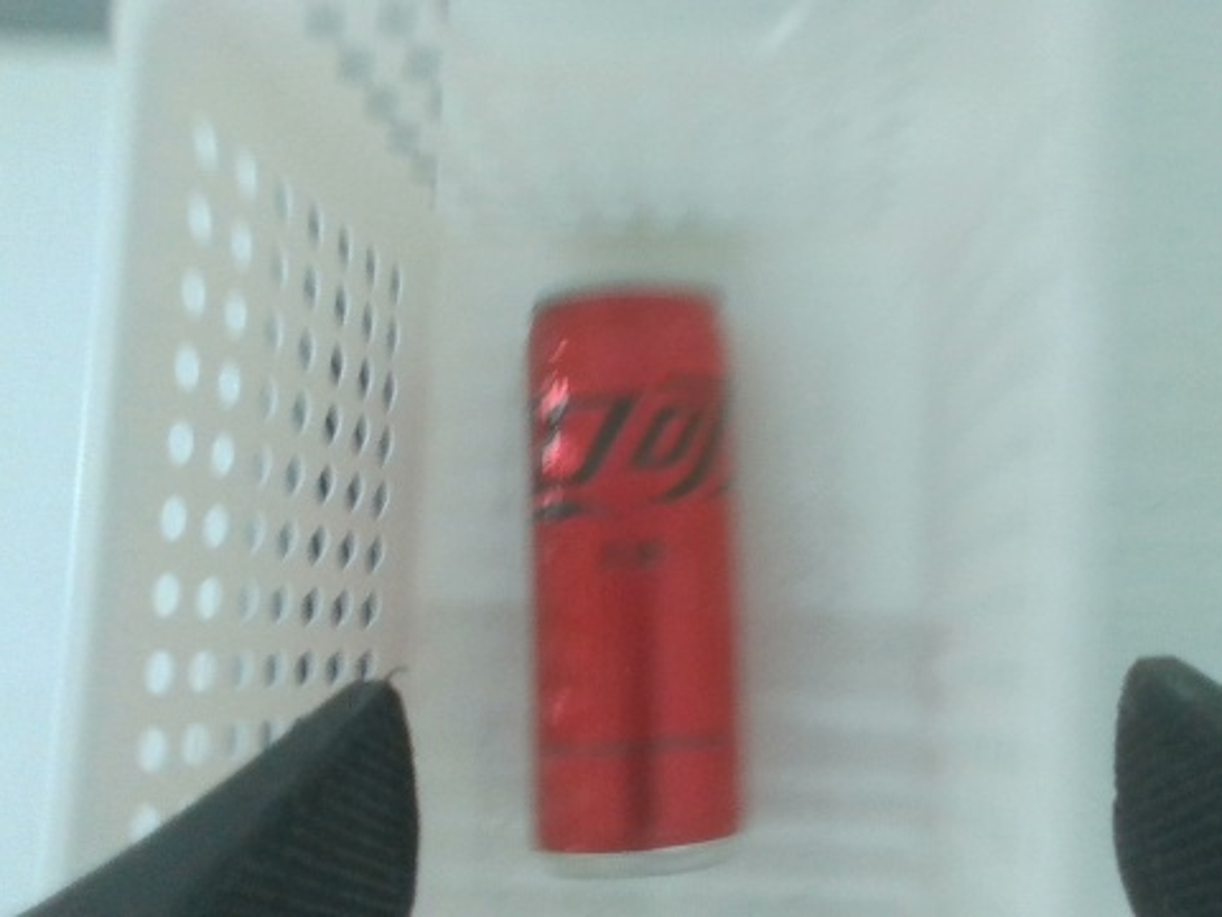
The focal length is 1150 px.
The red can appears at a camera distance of 26.5 cm.
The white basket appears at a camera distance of 23.5 cm.
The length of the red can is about 13.0 cm.
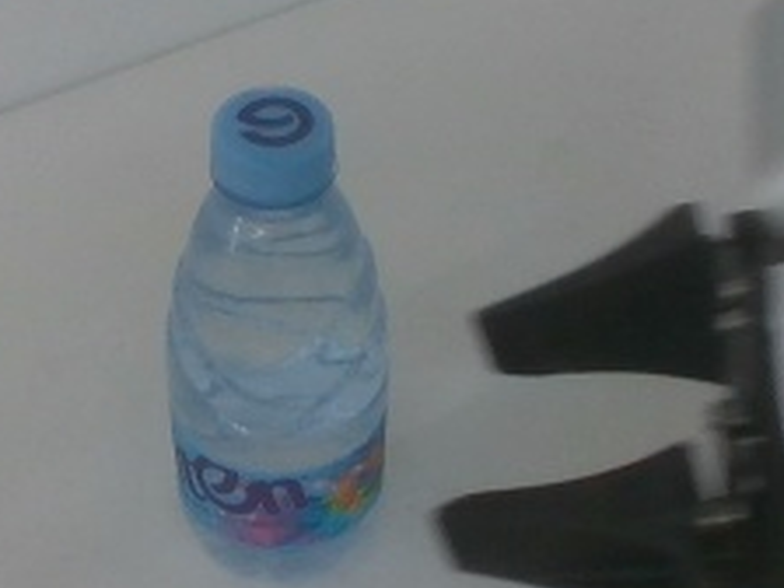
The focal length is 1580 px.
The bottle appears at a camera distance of 42.1 cm.
